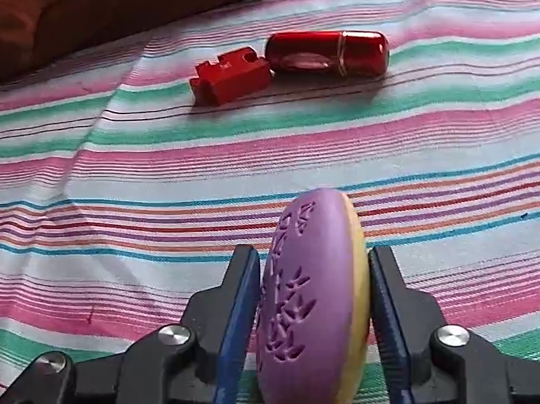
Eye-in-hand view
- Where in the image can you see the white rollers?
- No white rollers in view
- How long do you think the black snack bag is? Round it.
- Not in this picture
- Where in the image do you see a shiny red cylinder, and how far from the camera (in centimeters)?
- (328, 55), 23 centimeters
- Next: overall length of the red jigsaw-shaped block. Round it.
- 5 centimeters
